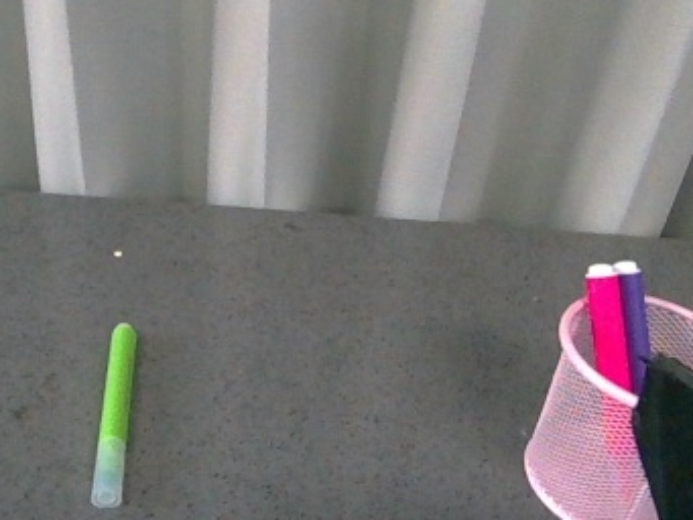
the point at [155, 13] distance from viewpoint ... 609 millimeters
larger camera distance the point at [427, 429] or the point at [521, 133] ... the point at [521, 133]
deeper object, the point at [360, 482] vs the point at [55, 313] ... the point at [55, 313]
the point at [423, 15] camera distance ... 604 millimeters
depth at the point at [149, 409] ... 472 millimeters
